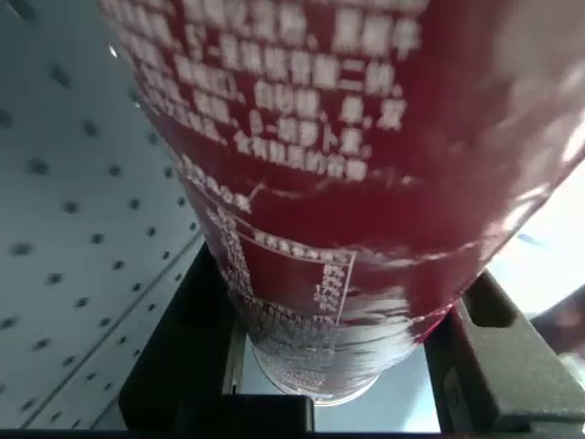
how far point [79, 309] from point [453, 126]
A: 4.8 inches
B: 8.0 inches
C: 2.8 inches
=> B
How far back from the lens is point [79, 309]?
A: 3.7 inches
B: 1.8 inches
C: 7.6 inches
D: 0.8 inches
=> C
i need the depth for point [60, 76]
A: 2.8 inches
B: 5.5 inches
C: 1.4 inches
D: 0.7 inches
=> B
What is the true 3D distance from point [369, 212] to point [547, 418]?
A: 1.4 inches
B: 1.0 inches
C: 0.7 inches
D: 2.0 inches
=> D
